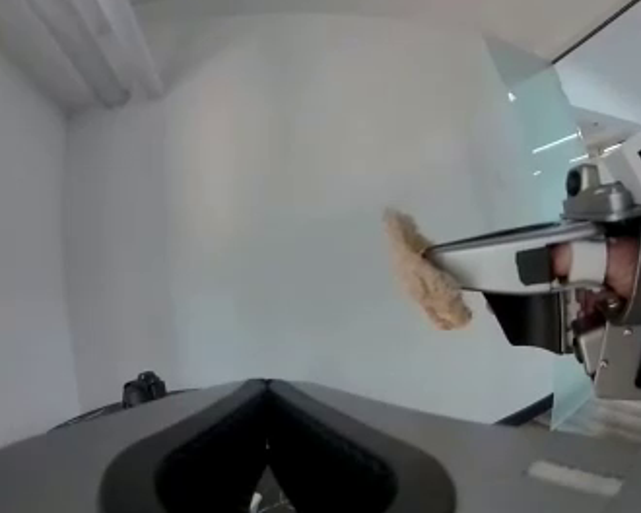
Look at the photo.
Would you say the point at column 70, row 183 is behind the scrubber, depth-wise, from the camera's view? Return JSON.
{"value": true}
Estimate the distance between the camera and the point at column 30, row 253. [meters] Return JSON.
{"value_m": 0.776}
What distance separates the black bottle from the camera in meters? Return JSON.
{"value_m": null}
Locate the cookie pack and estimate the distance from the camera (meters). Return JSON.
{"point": null, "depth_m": null}
